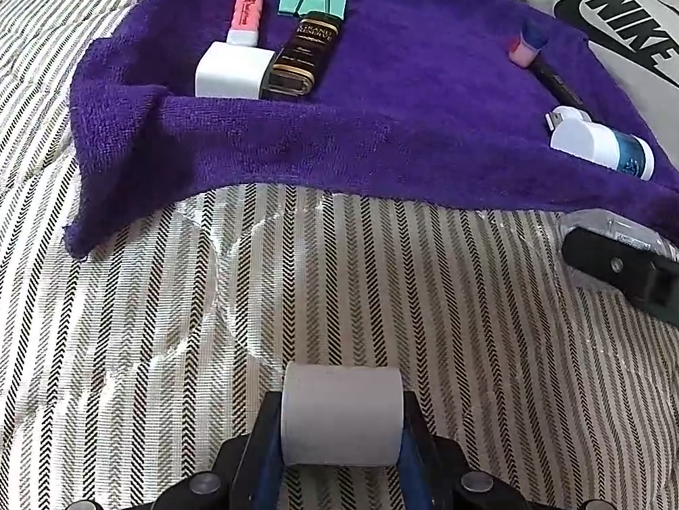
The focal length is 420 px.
The small white roll at [343, 416] is approximately 3.1 centimetres in width.
The camera sees the small white roll at [343, 416] at a depth of 10.3 centimetres.
